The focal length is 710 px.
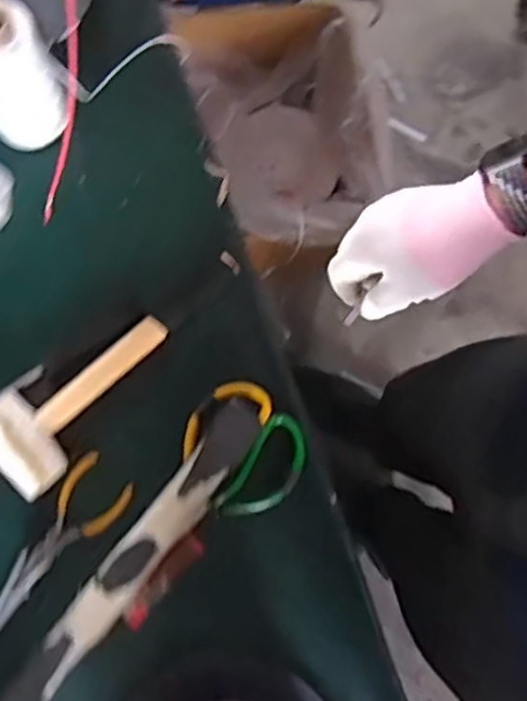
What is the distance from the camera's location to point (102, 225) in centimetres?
64.9

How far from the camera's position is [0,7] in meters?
0.48

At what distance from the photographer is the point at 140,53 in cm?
65.6

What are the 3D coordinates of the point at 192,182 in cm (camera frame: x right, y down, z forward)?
(-6.9, -16.4, 66.2)

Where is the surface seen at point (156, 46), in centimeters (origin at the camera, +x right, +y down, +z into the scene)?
(-10.8, -30.7, 66.6)

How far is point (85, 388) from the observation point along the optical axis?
2.011 ft

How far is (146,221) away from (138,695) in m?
0.41

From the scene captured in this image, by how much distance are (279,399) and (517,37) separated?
4.202 ft

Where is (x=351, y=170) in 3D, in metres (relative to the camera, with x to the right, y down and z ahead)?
(0.127, -0.269, 1.030)

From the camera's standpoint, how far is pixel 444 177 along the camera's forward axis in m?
1.49

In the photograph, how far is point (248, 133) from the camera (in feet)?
3.93

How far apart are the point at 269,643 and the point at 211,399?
212 millimetres

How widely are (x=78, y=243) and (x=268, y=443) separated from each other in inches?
9.98

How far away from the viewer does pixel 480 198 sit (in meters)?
0.46

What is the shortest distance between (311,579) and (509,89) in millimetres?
1263

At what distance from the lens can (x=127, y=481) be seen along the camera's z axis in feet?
2.10

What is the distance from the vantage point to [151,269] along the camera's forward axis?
0.65 meters

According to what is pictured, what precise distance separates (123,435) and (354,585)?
0.802ft
